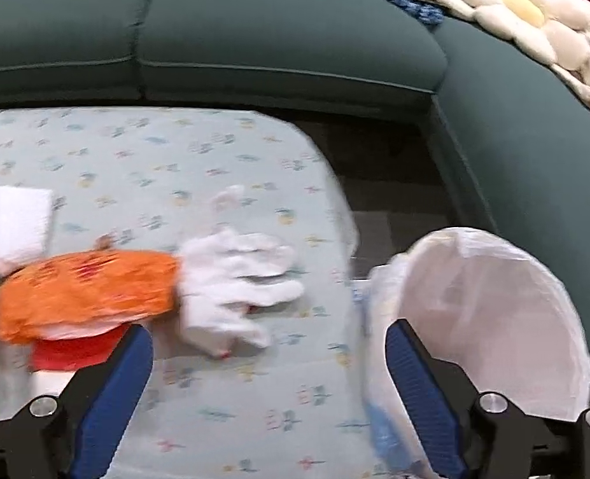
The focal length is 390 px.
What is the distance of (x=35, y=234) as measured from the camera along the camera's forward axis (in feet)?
0.91

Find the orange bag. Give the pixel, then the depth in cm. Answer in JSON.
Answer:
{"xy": [87, 292], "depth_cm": 22.2}

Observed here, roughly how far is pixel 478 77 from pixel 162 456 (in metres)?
0.91

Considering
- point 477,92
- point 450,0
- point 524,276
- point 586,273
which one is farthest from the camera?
point 450,0

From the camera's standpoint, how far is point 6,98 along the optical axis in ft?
2.13

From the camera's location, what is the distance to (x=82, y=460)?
6.4cm

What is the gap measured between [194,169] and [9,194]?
0.599ft

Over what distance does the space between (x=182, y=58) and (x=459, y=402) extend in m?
0.77

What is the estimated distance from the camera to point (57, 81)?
659 mm

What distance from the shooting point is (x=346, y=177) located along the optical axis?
3.461 ft

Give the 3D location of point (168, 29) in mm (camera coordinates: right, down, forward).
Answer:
(-244, -412, 662)

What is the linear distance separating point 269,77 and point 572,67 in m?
0.97

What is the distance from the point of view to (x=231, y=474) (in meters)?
0.23

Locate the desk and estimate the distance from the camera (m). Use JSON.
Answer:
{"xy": [201, 443], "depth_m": 0.236}

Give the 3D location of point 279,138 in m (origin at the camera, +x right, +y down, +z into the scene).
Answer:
(-0.016, -0.112, 0.425)

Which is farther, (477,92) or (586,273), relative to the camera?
(477,92)

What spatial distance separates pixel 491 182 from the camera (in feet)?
2.17

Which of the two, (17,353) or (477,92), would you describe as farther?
(477,92)

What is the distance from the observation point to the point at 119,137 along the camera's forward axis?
1.226 feet
